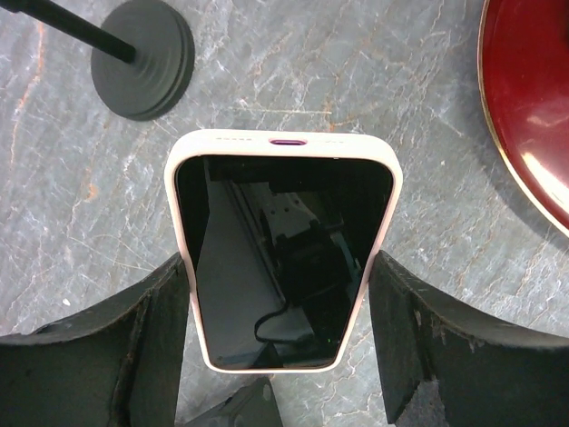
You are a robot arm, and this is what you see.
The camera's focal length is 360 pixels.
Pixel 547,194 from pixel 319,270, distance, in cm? 17.8 centimeters
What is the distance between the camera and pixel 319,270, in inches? 5.5 inches
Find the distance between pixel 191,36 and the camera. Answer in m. 0.322 meters
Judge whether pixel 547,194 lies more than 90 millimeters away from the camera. Yes
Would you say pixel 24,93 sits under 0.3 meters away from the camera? No
